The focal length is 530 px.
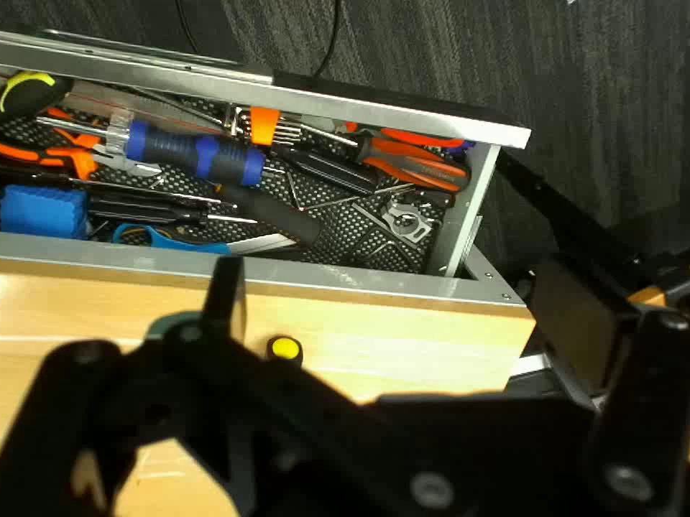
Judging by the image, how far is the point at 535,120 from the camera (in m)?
1.41

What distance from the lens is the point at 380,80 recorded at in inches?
51.15

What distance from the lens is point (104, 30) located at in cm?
113.7

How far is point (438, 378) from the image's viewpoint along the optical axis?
0.49 m
